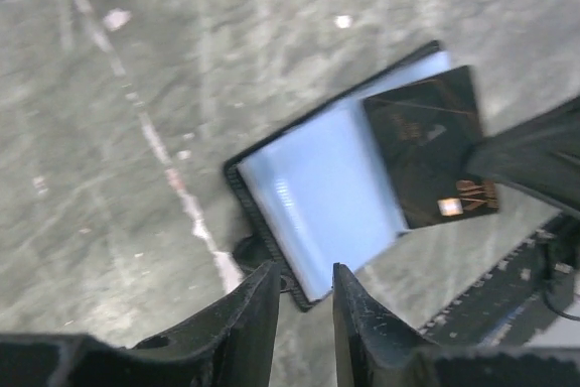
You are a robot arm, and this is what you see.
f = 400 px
Q: How far must the fingertips go to be at the dark card?
A: 9.4 centimeters
